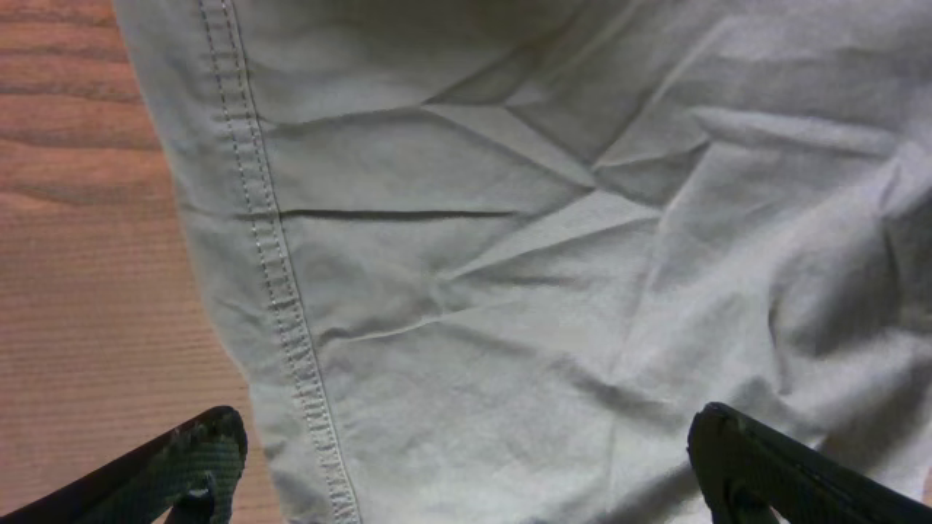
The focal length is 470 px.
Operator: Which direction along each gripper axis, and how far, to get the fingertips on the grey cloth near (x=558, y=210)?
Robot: About 3.4 centimeters to the right, 1.1 centimeters up and 10.0 centimeters forward.
